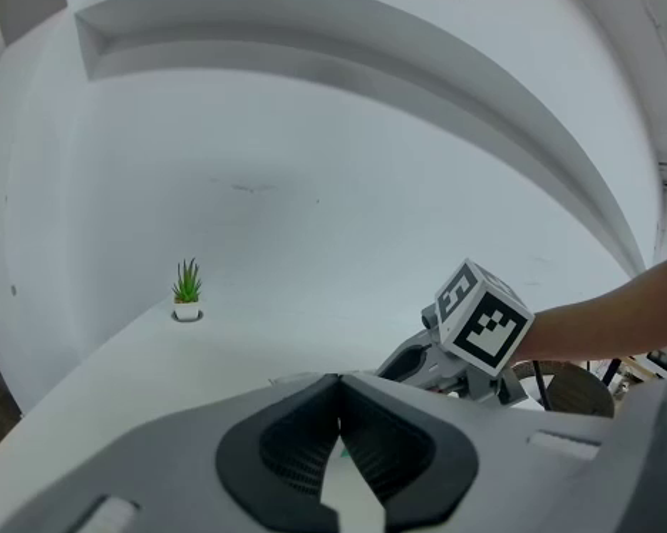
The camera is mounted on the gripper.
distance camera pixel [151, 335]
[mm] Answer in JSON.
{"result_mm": 314}

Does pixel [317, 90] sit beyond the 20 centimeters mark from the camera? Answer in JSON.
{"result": true}

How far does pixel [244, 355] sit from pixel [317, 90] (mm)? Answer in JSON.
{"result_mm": 601}

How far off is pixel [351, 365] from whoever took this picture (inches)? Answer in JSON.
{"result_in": 14.8}

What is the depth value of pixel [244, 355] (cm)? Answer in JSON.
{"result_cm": 34.1}

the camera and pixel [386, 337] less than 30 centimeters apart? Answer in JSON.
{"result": false}

